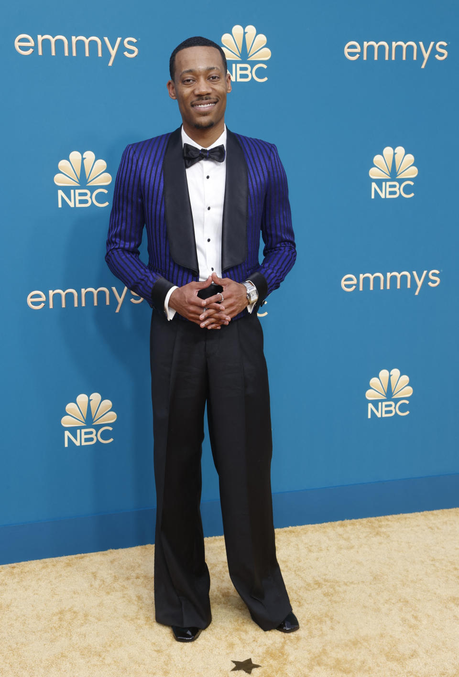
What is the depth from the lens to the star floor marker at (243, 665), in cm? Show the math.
Opposite edges: (231, 662), (259, 667)
Real span across the view: about 8.2 cm
Span in pixels = sqrt((259 - 231)^2 + (667 - 662)^2) = 28 px
Focal length: about 650 px
Distance from the camera = focal length * real span / span in pixels = 650 * 8.2 / 28 = 190.4 cm
